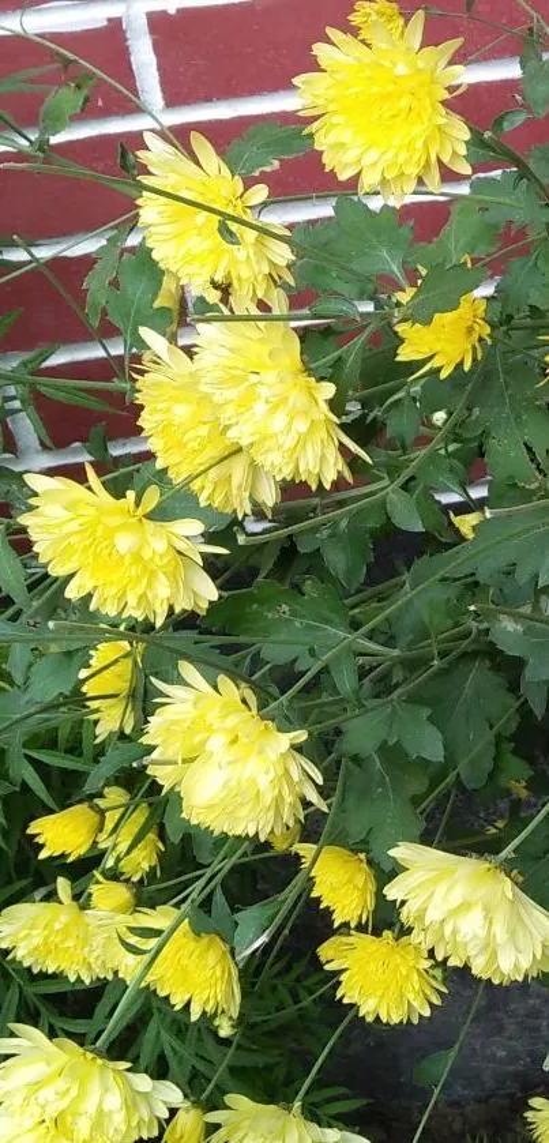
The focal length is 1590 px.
[request] Length of the straight line joining the yellow chrysanthemum located at 117,549 and the green leaf located at 469,715 (inches)? Format: JSON
[reply] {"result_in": 8.7}
[request] I want to know how far the red brick located at 82,417 is from the green stem located at 166,936. I need it in inches. Format: JSON
[reply] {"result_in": 19.0}
[request] Please identify which of the red brick located at 82,417 and the yellow chrysanthemum located at 117,549 is nearest the camera. Format: JSON
[reply] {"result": "yellow chrysanthemum"}
[request] For this photo, is the green leaf located at 469,715 or the green stem located at 166,936 closer to the camera? Format: JSON
[reply] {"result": "green stem"}
